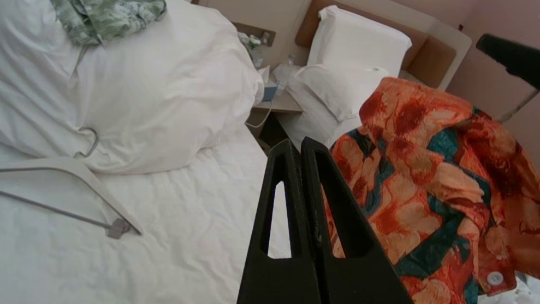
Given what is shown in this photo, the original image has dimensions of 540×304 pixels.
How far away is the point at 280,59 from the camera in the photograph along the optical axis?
2.203 m

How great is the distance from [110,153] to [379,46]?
6.370 ft

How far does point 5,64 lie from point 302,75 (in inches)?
54.21

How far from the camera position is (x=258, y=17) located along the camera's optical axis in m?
1.966

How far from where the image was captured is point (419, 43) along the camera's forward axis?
9.108 feet

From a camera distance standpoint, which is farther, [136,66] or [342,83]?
[342,83]

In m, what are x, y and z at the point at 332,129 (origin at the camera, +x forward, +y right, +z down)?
(1.752, 0.310, -0.111)

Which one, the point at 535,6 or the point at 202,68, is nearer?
the point at 202,68

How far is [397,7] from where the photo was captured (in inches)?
96.81

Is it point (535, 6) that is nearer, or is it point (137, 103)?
point (137, 103)

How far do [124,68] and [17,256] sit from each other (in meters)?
0.503

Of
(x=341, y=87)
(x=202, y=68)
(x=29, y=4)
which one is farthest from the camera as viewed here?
(x=341, y=87)

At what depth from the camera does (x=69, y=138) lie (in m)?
0.899

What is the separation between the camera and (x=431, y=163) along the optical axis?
25.1 cm

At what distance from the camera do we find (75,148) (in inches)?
35.54

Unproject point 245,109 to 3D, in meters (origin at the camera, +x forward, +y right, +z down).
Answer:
(1.277, -0.086, -0.152)

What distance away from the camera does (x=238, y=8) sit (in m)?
1.879

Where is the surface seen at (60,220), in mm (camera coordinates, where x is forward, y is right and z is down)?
(807, -488, 160)

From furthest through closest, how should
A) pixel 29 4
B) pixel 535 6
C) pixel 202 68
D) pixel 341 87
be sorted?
1. pixel 535 6
2. pixel 341 87
3. pixel 202 68
4. pixel 29 4

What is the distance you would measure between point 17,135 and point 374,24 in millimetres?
2062

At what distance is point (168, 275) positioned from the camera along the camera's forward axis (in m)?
0.794

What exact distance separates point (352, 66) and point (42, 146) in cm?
173.5

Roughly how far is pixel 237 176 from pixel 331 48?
1204mm
